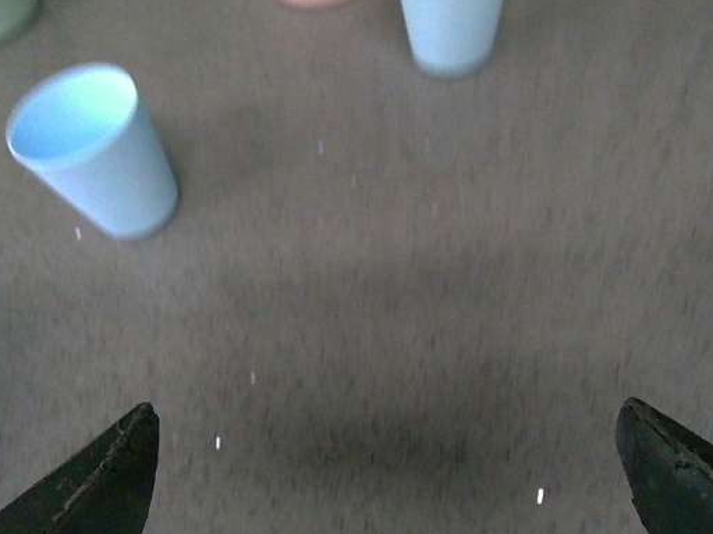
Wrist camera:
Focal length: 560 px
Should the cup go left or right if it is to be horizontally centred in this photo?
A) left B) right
B)
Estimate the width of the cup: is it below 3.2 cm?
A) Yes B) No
B)
